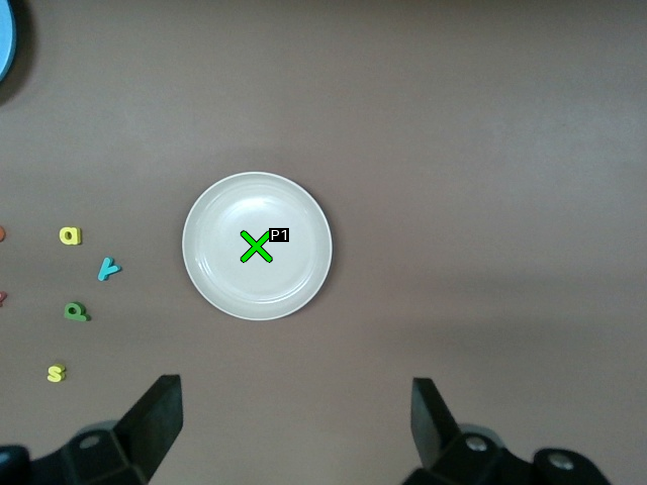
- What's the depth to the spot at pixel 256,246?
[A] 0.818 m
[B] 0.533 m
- B
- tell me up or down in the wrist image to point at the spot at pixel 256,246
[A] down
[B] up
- B
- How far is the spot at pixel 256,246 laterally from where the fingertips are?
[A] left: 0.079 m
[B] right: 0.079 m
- A
